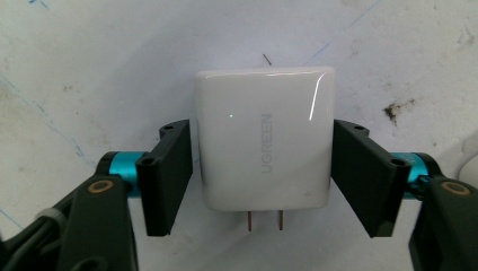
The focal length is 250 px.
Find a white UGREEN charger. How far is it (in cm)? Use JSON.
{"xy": [264, 107], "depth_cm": 7.9}
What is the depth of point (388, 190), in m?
0.062
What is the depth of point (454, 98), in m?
0.103
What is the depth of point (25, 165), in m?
0.112
